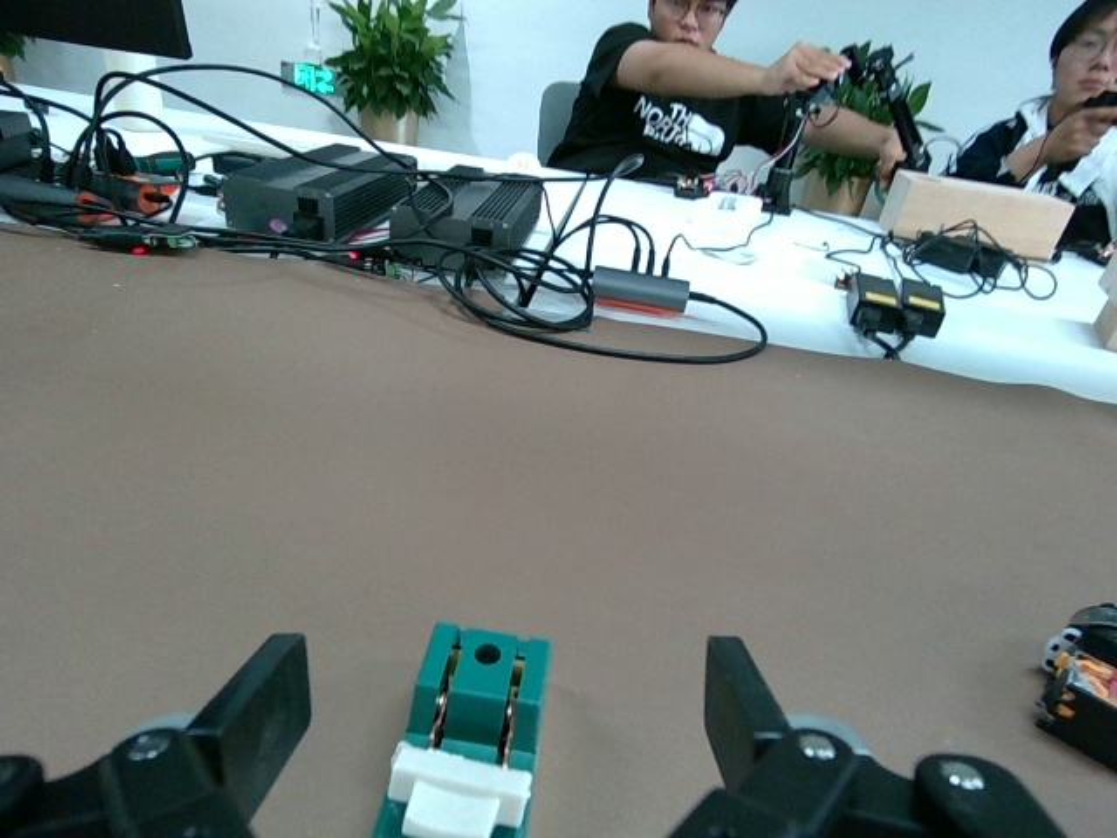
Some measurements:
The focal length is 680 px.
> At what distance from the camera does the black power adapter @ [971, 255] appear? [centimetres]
94.5 centimeters
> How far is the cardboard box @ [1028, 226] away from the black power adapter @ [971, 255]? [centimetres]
19.2 centimeters
